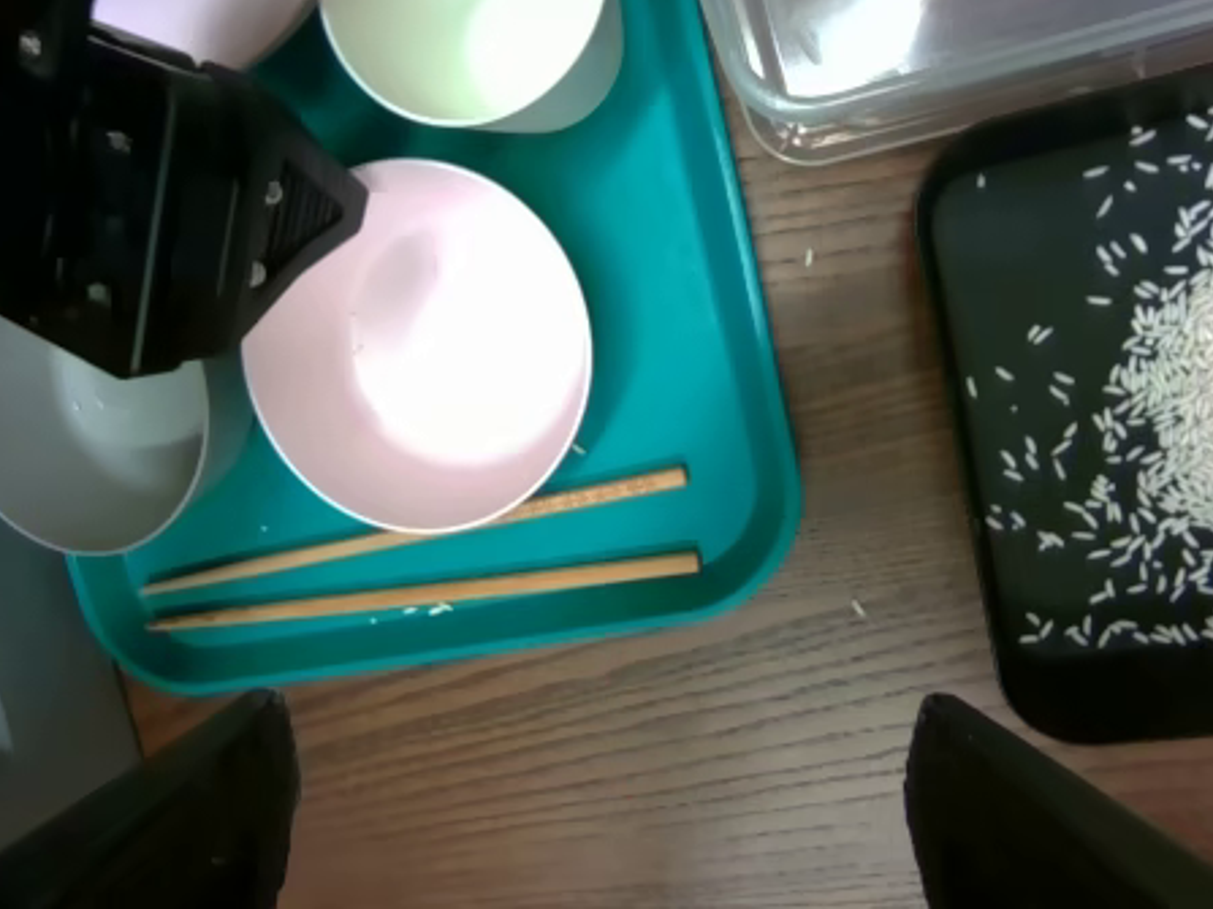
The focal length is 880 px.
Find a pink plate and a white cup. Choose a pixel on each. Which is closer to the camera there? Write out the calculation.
Pink plate: at (421, 348), depth ≈ 32.3 cm
White cup: at (470, 14), depth ≈ 23.4 cm
Depths: 23.4 < 32.3
Answer: white cup
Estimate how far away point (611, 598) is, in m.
0.323
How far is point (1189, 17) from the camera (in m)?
0.176
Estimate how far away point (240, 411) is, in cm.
32.6
